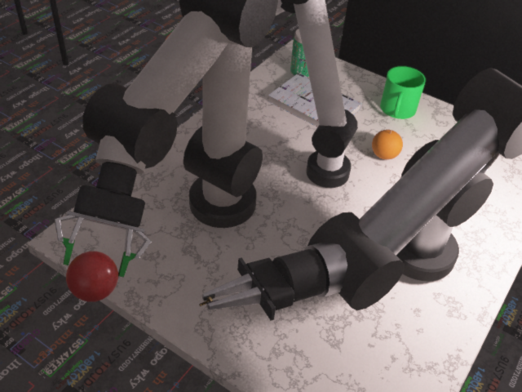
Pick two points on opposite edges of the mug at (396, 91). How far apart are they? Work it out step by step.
True span ≈ 8.5 cm
Edge pixels: (384, 88), (420, 97)
Span in pixels = sqrt((420 - 384)^2 + (97 - 88)^2) = 37 px
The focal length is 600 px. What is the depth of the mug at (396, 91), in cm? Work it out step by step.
Distance = focal length * true span / span in pixels = 600 * 8.5 / 37 = 137.8 cm
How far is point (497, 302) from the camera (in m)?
1.09
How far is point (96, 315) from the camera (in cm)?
201.6
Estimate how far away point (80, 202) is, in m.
0.92
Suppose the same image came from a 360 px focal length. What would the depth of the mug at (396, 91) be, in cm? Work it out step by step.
Distance = focal length * true span / span in pixels = 360 * 8.5 / 37 = 82.7 cm
